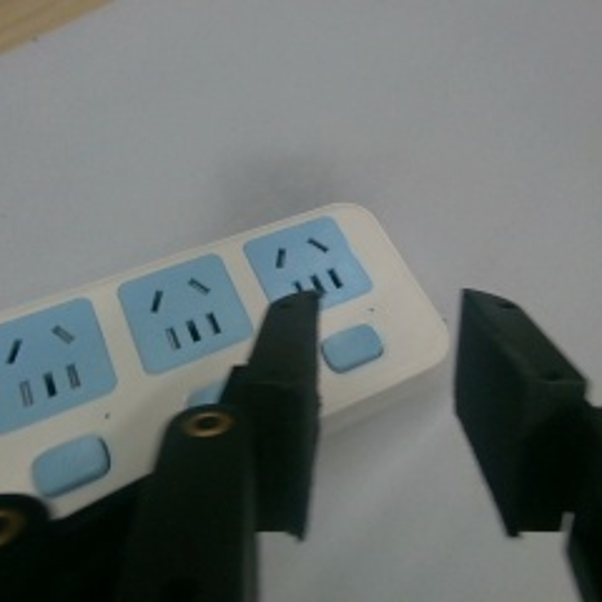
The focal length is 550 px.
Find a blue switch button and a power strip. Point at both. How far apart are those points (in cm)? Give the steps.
Blue switch button: pixel (68, 465), depth ≈ 14.3 cm
Power strip: pixel (21, 405), depth ≈ 14.9 cm
Gap in the image plane ≈ 2.2 cm
Depth gap = 14.9 - 14.3 = 0.6 cm
Total distance = √(gap in the image plane² + depth gap²) = √(2.2² + 0.6²) = 2.3 cm
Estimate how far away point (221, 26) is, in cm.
28.8
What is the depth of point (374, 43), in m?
0.295
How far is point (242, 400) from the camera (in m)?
0.076
